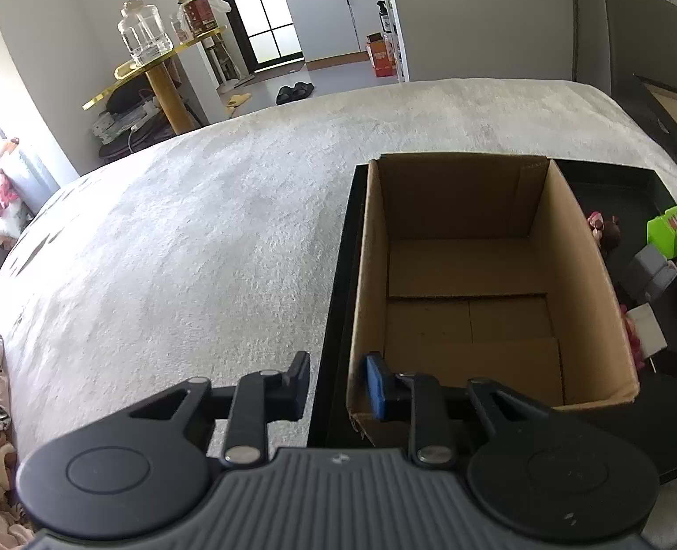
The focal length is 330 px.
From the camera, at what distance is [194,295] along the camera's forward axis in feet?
1.085

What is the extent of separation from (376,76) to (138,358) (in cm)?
210.0

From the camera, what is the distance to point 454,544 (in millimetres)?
34

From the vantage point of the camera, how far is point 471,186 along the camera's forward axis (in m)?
0.230

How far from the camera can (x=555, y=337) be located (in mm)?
197

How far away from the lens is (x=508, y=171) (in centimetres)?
21.2

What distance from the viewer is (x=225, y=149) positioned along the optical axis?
577mm

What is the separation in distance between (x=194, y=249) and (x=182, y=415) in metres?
0.350

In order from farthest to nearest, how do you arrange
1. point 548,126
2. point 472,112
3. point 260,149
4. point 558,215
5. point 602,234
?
point 260,149 → point 472,112 → point 548,126 → point 602,234 → point 558,215

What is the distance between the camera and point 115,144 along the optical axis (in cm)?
115.1

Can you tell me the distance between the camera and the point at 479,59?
45.52 inches

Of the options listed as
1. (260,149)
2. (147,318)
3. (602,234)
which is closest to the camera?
(602,234)

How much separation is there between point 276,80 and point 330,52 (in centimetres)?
49.1

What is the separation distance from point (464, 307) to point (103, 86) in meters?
1.887

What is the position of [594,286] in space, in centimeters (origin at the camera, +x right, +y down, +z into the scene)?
(14.7, 0.6, 14.6)

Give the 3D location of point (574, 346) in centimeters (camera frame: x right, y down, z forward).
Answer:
(15.1, 4.5, 16.7)

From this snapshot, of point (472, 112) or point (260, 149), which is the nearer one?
point (472, 112)

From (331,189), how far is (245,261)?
5.43 inches

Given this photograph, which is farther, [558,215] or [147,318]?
[147,318]

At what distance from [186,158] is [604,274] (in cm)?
71.1

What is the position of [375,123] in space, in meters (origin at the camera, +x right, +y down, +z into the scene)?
(0.061, -0.251, 0.500)

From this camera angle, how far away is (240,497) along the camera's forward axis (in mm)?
44

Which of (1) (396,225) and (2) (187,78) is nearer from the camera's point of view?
(1) (396,225)
